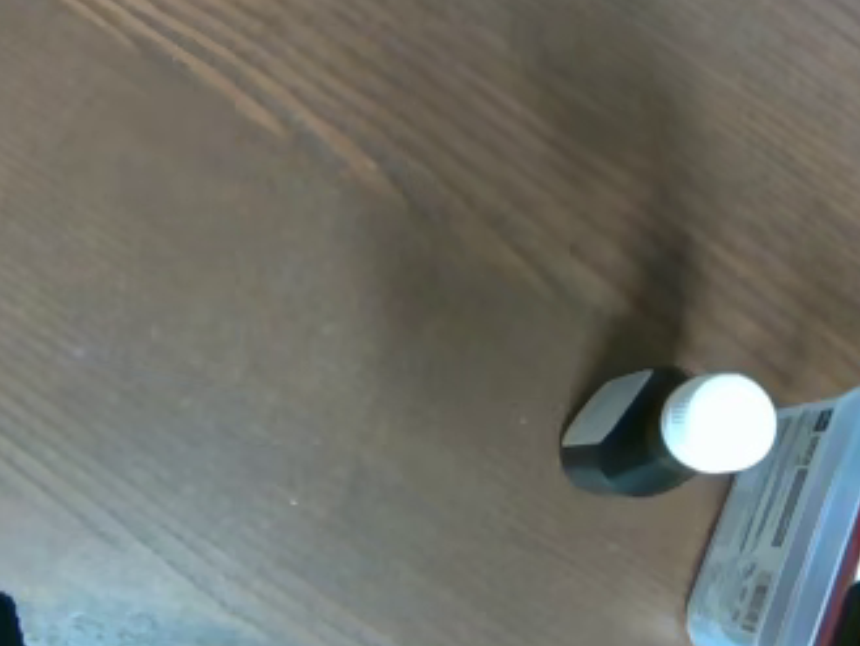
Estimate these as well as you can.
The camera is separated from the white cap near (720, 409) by 25.6cm.
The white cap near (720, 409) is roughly 3.3cm across.
